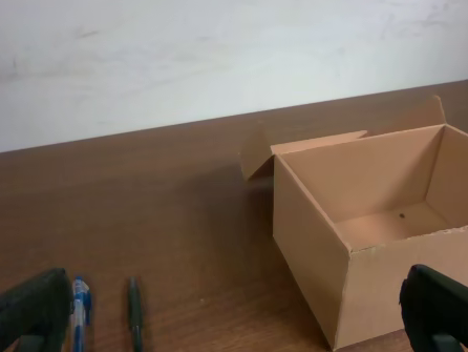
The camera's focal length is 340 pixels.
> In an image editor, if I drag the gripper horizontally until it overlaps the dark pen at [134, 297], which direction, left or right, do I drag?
Left
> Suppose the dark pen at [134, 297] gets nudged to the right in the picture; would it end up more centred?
Yes
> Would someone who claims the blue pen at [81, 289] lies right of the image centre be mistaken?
Yes
